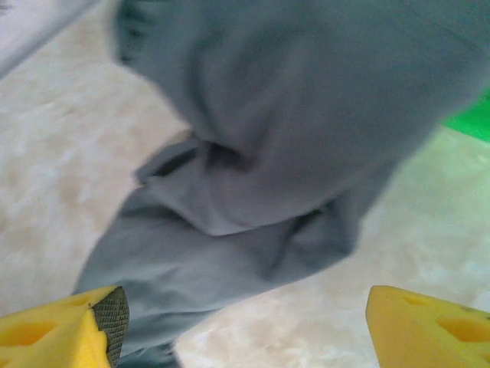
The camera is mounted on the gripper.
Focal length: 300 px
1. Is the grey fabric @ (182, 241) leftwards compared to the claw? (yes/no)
yes
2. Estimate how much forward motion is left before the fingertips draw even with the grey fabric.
11.8 cm in the pointing direction.
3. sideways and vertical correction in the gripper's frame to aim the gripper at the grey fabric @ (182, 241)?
Go 4.7 cm to the left and 6.3 cm down.
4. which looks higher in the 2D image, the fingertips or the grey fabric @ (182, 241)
In the 2D image, the grey fabric @ (182, 241) appears higher than the fingertips.
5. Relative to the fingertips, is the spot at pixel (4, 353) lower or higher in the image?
The spot at pixel (4, 353) is lower in the image.
